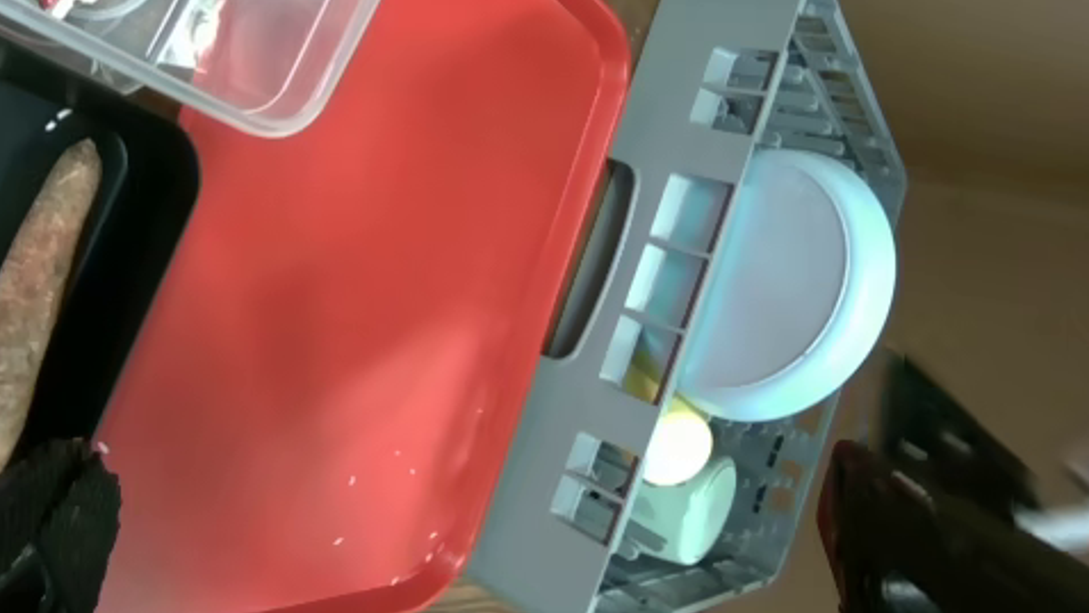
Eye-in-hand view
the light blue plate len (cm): 16.2
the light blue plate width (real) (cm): 10.2
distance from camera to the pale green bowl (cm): 57.1
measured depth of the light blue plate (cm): 43.0
